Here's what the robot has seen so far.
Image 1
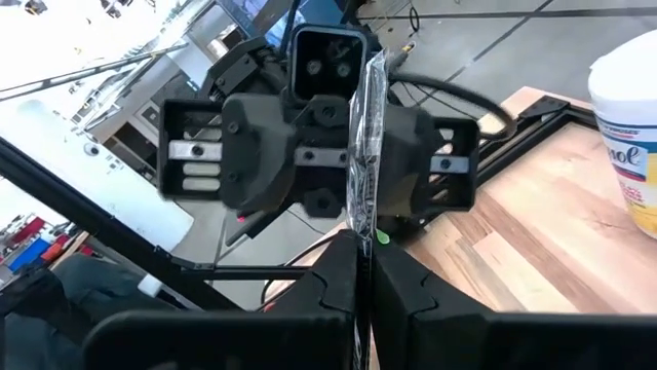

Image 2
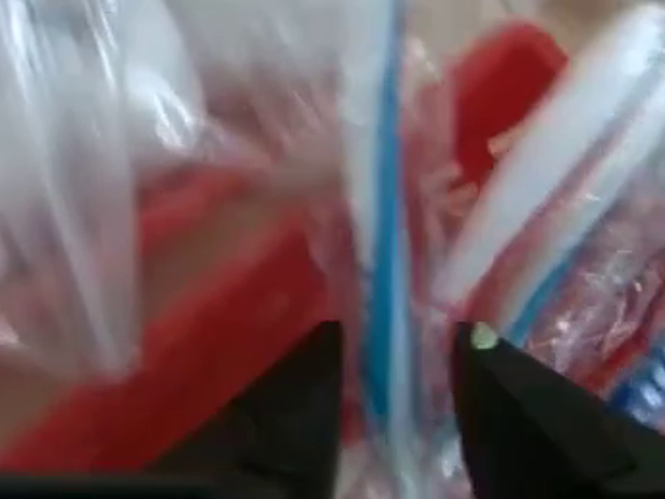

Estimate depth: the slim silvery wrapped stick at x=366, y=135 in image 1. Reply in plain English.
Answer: 0.10 m, roughly.
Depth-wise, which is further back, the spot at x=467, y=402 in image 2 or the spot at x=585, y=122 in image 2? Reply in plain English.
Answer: The spot at x=585, y=122 in image 2 is further away.
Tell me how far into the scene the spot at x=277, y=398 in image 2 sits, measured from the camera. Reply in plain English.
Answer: I'd say 0.08 m.
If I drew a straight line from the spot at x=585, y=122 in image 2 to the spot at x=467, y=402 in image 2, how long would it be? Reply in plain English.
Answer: Straight line: 0.06 m.
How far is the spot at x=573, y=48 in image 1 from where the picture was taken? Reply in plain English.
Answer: I'd say 2.19 m.
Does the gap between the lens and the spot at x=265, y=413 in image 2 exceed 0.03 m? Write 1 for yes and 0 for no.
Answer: 1
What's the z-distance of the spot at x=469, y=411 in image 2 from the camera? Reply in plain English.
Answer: Roughly 0.09 m.
